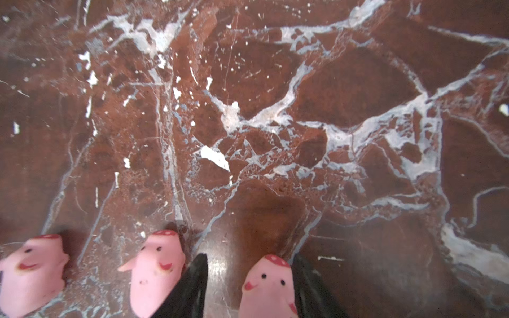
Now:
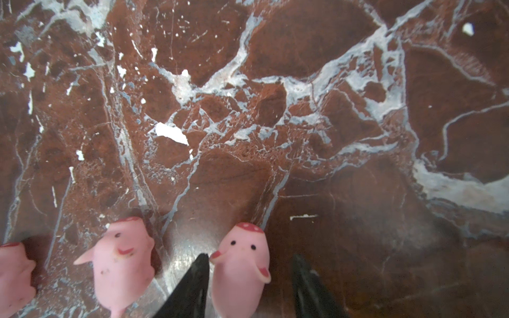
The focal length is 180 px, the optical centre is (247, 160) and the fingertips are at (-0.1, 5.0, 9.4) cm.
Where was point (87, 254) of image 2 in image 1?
[129, 262]
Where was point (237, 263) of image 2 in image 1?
[268, 298]
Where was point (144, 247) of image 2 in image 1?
[179, 263]
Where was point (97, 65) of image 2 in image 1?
[155, 83]
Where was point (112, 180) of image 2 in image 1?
[153, 191]
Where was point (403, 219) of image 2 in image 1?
[428, 279]
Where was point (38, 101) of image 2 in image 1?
[96, 107]
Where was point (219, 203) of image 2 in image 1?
[251, 231]
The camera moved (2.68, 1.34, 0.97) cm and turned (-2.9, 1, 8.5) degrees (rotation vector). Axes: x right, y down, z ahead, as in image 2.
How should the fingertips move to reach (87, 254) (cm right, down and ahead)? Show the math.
Match in image 1: (129, 262)
Lens distortion: small
Corrected for the turn = (129, 262) rotated by (2.9, -1, -8.5) degrees = (143, 267)
Parallax in x = 143 - 87 = 56 px
Pixels from centre = 143 - 247 = -104 px
Depth = (focal length * move right - pixels from centre * move ahead) / parallax = (180 * 2.68 - (-104) * 0.97) / 56 = (482.4 - (-100.88)) / 56 = 583.28 / 56 = 10.4 cm
Right of the camera ~ -9.3 cm
Down from the camera ~ 5.1 cm
From the fingertips = (right, down, depth) - fingertips = (-9.3, 5.1, 10.4) - (-0.1, 5.0, 9.4) = (-9.2, 0.1, 1.0) cm
If I closed now, would that point be between the fingertips? no
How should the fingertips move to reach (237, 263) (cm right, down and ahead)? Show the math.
Match in image 1: (268, 298)
Lens distortion: small
Corrected for the turn = (268, 298) rotated by (2.9, -1, -8.5) degrees = (283, 280)
Parallax in x = 283 - 237 = 46 px
Pixels from centre = 283 - 247 = 36 px
Depth = (focal length * move right - pixels from centre * move ahead) / parallax = (180 * 2.68 - 36 * 0.97) / 46 = (482.4 - 34.92) / 46 = 447.48 / 46 = 9.7 cm
Right of the camera ~ -0.5 cm
Down from the camera ~ 5.2 cm
From the fingertips = (right, down, depth) - fingertips = (-0.5, 5.2, 9.7) - (-0.1, 5.0, 9.4) = (-0.4, 0.2, 0.3) cm
If I closed now, would that point be between the fingertips? yes
